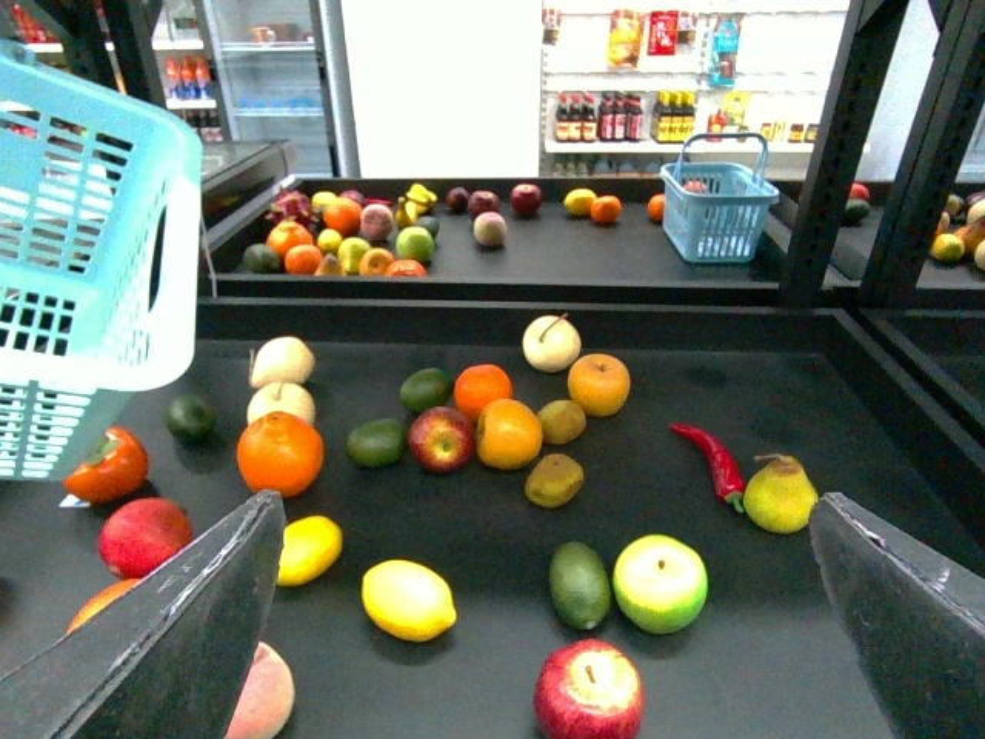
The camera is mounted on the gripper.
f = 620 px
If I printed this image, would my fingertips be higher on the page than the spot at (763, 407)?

no

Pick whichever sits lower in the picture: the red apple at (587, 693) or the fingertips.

the red apple at (587, 693)

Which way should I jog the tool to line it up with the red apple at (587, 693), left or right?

right

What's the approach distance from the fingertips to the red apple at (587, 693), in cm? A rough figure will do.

20 cm

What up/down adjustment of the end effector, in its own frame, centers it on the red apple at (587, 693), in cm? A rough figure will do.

down by 36 cm

